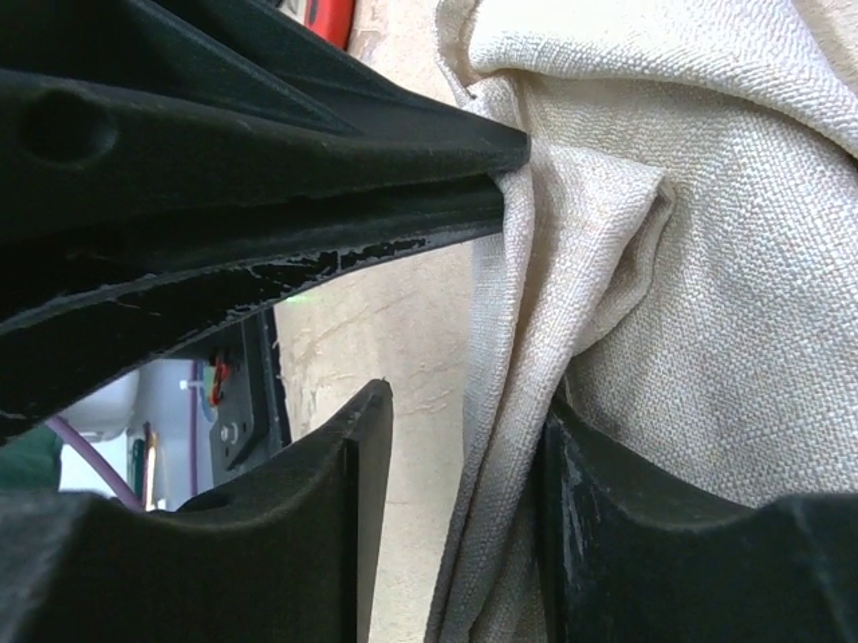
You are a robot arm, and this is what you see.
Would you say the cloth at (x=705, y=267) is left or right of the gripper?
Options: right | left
right
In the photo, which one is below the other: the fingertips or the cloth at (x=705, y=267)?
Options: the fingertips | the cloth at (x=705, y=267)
the fingertips
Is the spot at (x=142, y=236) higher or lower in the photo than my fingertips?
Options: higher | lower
higher
